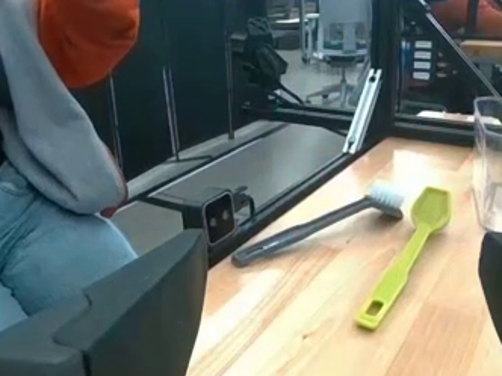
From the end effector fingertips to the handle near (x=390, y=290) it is 30.5 centimeters.
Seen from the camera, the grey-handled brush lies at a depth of 52.0 centimeters.
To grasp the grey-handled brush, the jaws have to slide right.
